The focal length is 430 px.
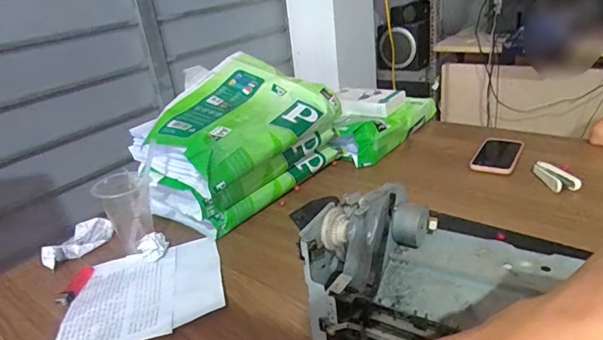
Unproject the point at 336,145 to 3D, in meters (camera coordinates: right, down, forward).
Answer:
(0.074, -0.053, 0.910)

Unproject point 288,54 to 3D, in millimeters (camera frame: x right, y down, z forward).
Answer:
(-60, -549, 2047)

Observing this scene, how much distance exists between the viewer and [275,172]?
0.782 metres

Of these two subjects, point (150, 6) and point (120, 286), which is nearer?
point (120, 286)

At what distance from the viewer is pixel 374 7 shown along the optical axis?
2006mm

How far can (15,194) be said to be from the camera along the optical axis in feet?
3.772

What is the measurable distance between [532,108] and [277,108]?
1.351m

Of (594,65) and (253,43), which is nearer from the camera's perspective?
(594,65)

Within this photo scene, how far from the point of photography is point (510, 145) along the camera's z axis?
895 millimetres

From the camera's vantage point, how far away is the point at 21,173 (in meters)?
1.148

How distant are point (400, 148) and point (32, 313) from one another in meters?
0.757

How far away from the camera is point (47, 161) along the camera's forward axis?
116.7 centimetres

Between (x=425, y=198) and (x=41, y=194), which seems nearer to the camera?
(x=425, y=198)

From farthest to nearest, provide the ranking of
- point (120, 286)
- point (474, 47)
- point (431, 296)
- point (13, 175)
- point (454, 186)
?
point (474, 47)
point (13, 175)
point (454, 186)
point (120, 286)
point (431, 296)

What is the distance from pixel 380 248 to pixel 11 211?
1.118 metres

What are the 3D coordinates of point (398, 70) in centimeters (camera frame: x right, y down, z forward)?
(46.8, -48.0, 207.2)

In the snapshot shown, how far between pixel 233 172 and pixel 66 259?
0.319 m

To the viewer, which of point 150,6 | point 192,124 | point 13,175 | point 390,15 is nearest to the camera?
point 192,124

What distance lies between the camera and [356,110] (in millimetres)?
1051

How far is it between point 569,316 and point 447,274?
0.238 m

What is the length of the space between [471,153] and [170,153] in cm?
60.6

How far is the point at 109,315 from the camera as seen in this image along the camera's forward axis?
1.913 ft

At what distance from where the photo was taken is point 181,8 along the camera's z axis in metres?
1.520
